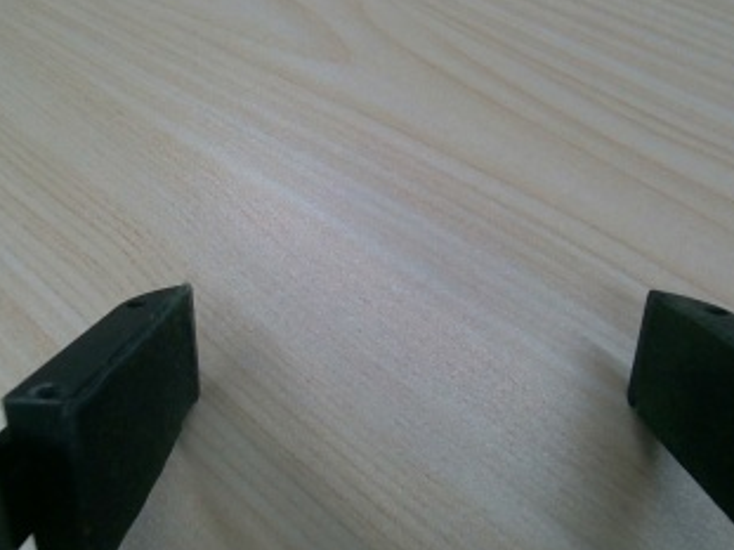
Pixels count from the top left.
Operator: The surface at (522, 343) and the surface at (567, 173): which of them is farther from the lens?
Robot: the surface at (567, 173)
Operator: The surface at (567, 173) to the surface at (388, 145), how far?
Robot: 4.5 centimeters
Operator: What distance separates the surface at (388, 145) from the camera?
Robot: 13.2 centimeters
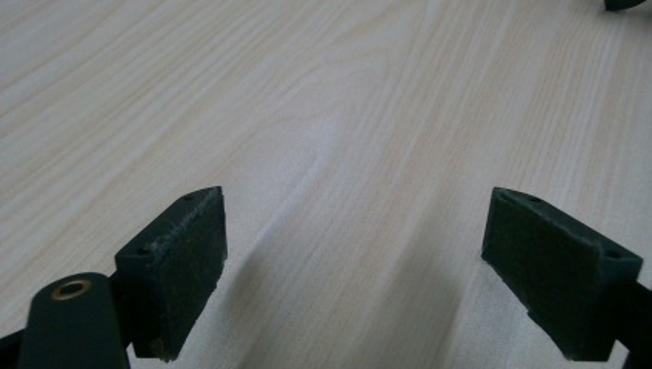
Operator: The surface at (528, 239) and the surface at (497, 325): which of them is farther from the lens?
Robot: the surface at (497, 325)
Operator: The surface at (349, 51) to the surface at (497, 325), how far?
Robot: 13.2 centimeters
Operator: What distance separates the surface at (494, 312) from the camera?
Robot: 10.8 centimeters
